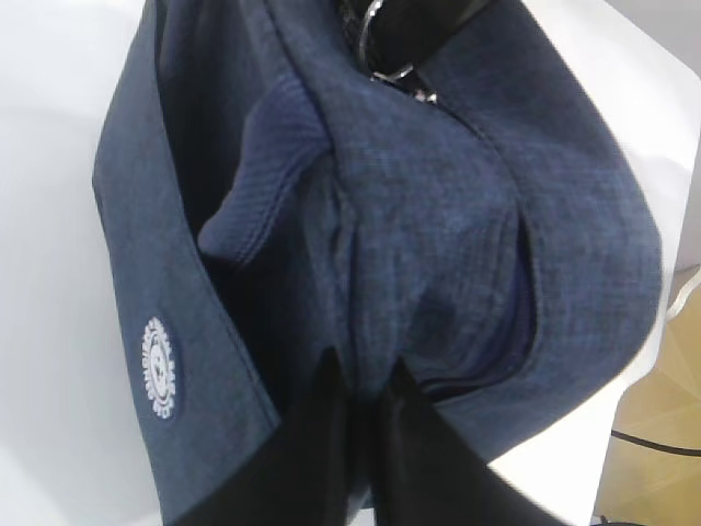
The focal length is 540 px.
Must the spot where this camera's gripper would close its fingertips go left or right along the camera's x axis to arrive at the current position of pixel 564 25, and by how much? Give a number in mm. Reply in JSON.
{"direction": "right", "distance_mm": 224}

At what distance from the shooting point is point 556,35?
0.561 m

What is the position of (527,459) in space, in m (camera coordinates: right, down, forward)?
(0.107, 0.130, 0.328)

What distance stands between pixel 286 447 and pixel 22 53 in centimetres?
31.7

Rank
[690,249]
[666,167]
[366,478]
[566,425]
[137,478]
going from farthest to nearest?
[690,249] > [666,167] > [566,425] > [137,478] > [366,478]

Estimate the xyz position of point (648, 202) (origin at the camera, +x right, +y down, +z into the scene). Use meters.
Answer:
(0.273, -0.039, 0.498)

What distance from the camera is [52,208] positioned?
0.274m

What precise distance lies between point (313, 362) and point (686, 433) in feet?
5.380

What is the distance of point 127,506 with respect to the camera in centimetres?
23.5

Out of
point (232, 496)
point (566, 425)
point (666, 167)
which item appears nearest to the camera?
point (232, 496)

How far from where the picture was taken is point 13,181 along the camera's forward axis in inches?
10.75

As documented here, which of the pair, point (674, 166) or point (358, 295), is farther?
point (674, 166)

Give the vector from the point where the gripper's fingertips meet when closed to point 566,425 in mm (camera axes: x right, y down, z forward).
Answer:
(138, 86, 233)

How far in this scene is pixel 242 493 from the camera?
0.067 m

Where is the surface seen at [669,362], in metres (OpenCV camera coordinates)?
(0.886, 0.325, 1.509)

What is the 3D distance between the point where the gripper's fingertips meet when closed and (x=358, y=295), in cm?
2.7

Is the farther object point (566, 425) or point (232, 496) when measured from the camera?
point (566, 425)

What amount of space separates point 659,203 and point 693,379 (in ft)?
4.201

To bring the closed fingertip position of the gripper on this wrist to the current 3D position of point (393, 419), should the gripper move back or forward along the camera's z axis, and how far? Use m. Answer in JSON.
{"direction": "back", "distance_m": 0.034}

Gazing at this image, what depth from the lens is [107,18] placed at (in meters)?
0.337

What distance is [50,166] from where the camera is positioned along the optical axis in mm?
283

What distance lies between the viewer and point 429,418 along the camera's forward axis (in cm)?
8.7

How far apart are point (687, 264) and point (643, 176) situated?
89.2 cm

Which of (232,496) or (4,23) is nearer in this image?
(232,496)

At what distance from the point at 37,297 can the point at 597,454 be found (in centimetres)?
34.2

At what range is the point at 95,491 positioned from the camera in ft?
0.764
